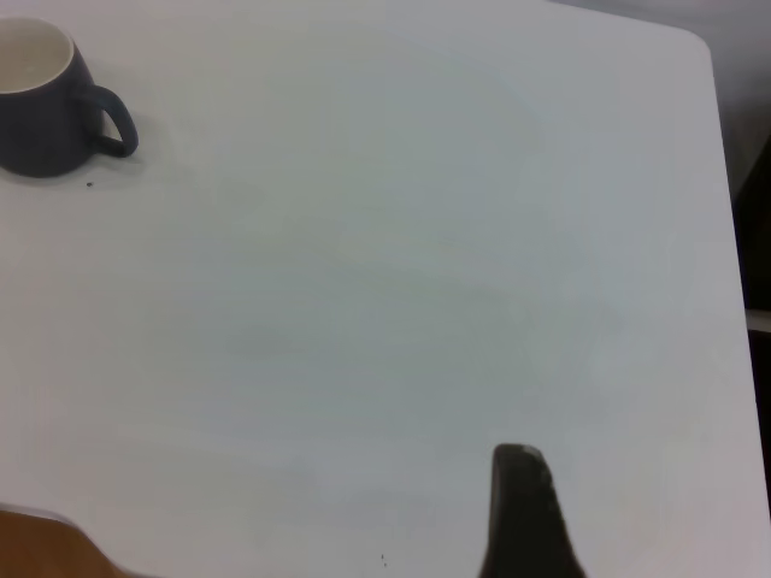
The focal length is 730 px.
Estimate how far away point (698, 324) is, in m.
0.560
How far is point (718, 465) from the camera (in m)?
0.503
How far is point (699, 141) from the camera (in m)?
0.660
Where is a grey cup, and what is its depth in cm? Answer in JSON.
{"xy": [47, 108], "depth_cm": 51.0}
